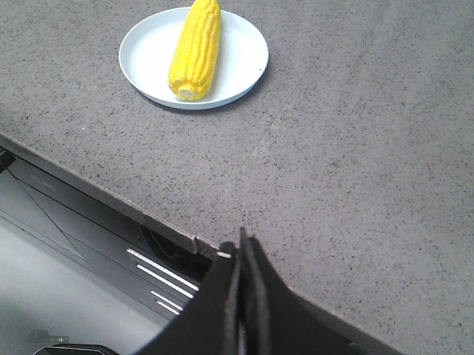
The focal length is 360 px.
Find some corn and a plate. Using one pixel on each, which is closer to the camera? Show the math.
Corn: at (193, 66), depth ≈ 40.2 cm
Plate: at (149, 44), depth ≈ 48.3 cm
Comparison: 40.2 < 48.3
Closer: corn
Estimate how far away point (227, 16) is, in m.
0.503
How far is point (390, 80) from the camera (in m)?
0.466
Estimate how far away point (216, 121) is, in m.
0.419
